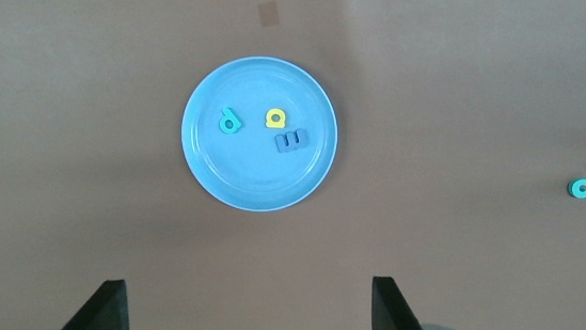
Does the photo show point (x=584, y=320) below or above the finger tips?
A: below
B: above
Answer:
A: below
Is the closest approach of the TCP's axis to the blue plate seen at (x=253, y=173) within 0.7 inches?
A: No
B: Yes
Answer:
A: No
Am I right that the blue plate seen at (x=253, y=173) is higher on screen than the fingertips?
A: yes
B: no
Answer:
A: yes
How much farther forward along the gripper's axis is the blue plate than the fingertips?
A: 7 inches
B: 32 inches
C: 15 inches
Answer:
C: 15 inches
